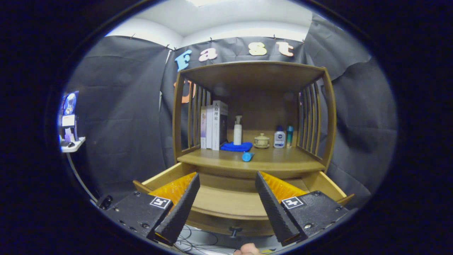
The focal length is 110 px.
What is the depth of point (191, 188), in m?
0.103
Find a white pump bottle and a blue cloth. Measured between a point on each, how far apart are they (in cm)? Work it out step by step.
White pump bottle: at (238, 126), depth ≈ 62.9 cm
Blue cloth: at (228, 147), depth ≈ 54.5 cm
Offset across the image ≈ 12.6 cm
Depth offset = 62.9 - 54.5 = 8.4 cm
Total distance = sqrt(offset across the image^2 + depth offset^2) = sqrt(12.6^2 + 8.4^2) = 15.1 cm
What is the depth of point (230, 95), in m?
0.674
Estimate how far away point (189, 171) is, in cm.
43.0
